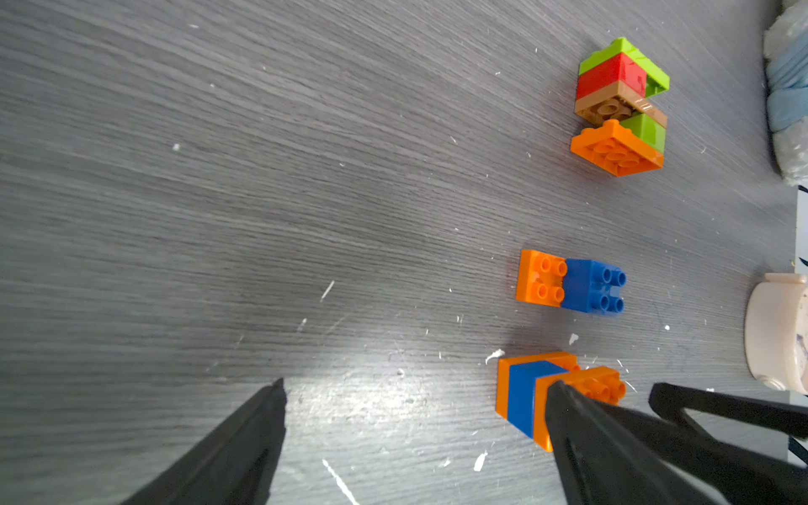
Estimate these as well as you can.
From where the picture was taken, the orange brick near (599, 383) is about 0.161 m away.
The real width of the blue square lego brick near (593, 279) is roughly 0.037 m.
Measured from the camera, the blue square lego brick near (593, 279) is 0.179 m away.
